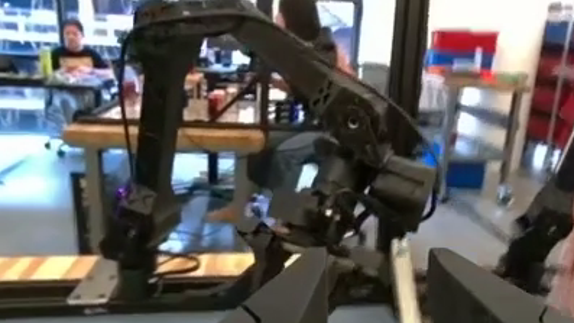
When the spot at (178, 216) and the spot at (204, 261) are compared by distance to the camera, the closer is the spot at (178, 216).
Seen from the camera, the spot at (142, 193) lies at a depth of 24.6 in.
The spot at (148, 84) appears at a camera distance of 23.2 in.
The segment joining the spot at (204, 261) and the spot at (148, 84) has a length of 12.5 in.
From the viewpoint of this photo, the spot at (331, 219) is 19.9 in away.
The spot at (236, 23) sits 21.9 in from the camera.
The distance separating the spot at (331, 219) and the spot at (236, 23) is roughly 9.9 in.
